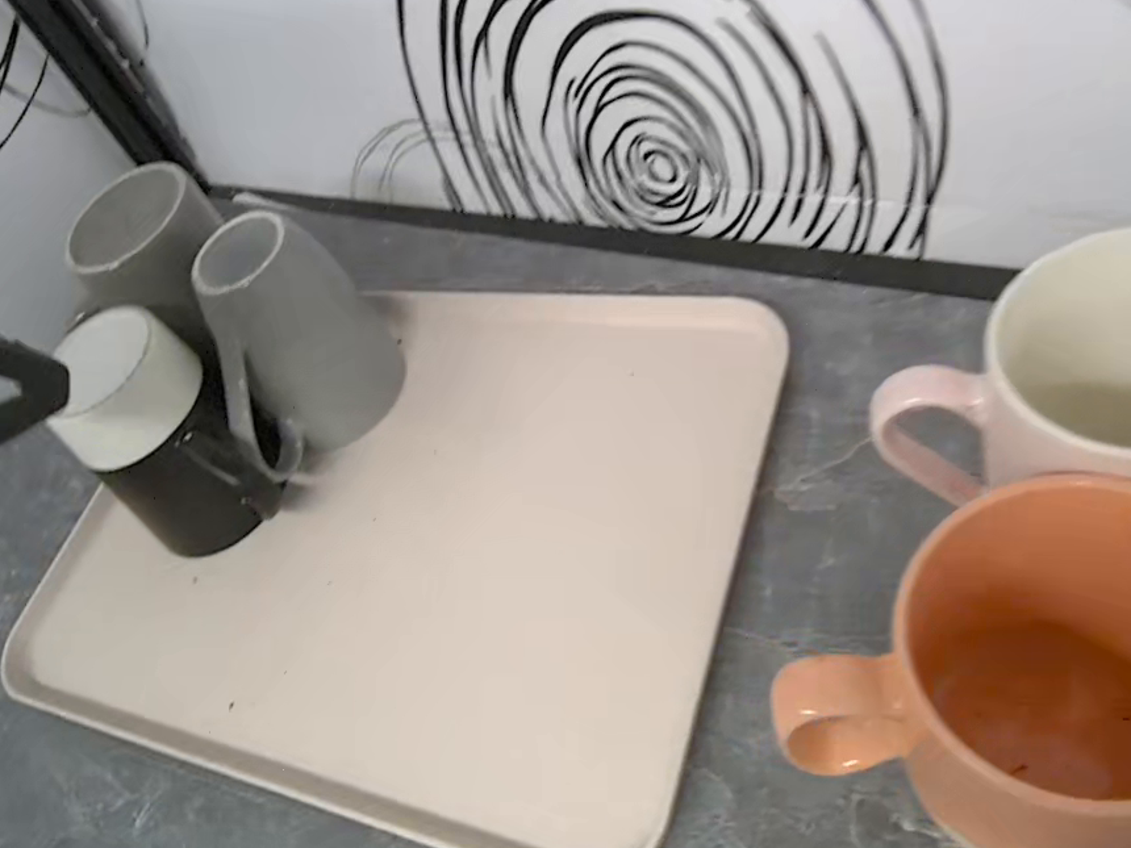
If the image is rotated 180 degrees, which side of the black mug at [140, 426] does the orange mug at [1079, 694] end up on: right or left?
Answer:
left
If the robot shifts sideways to the camera's right, does it go toward or away from the black mug at [140, 426]?
Answer:
away from
